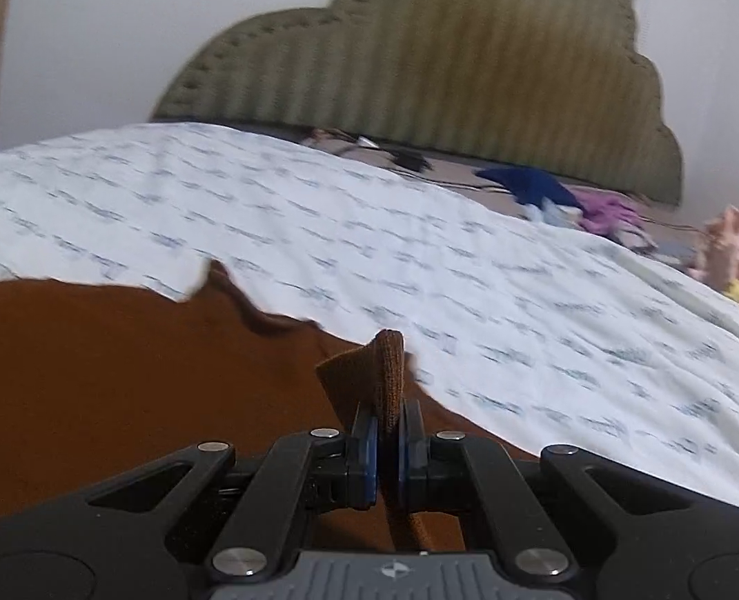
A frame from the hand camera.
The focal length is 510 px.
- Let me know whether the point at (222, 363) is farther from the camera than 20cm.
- Yes.
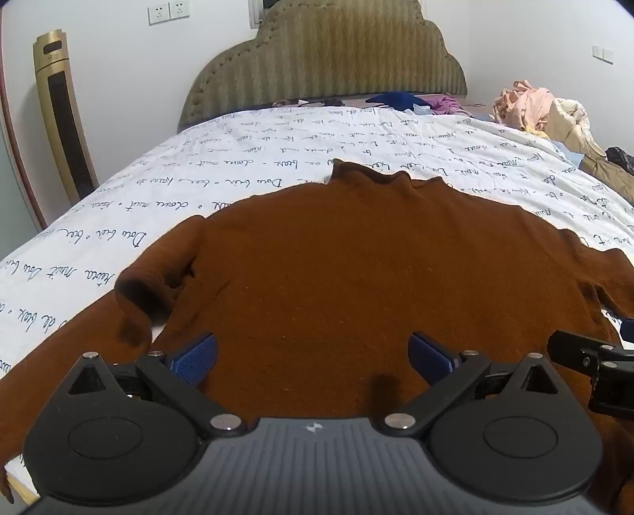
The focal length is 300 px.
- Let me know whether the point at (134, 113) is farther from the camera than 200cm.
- No.
